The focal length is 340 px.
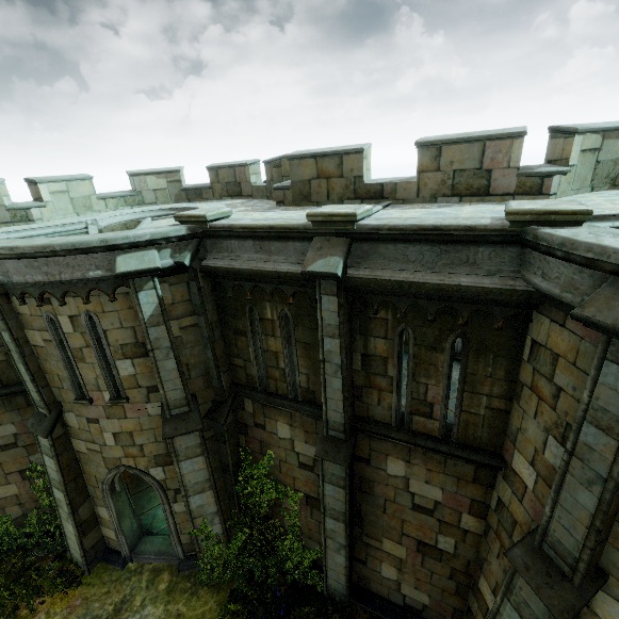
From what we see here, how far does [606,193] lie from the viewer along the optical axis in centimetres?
811

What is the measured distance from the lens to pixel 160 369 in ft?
27.6

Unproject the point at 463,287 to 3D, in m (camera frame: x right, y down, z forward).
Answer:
(2.49, -0.36, 5.54)

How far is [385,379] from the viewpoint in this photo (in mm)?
7304

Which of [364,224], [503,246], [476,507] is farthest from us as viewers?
[476,507]

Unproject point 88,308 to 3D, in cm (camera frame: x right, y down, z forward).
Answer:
(-512, -3, 785)

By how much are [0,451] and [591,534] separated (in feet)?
49.8

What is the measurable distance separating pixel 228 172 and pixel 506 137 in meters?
10.9

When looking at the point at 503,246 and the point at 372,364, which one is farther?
the point at 372,364

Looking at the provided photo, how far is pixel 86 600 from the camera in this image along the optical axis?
10.1 meters

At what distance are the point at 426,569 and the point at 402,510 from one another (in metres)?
1.71

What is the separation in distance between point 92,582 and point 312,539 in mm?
7168

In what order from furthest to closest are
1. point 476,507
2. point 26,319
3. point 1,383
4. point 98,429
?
1. point 1,383
2. point 98,429
3. point 26,319
4. point 476,507

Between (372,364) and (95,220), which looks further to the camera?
(95,220)

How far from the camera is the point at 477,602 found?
7.67 m

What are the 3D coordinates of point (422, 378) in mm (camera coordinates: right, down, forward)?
(2277, 1396, 6889)

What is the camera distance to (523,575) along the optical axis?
530 cm

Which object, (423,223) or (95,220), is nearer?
(423,223)

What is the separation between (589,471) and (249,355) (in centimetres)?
694

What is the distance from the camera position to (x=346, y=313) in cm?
688

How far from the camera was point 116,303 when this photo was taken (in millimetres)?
7901

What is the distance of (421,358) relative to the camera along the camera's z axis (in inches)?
265

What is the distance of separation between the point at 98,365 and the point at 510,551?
9379 millimetres
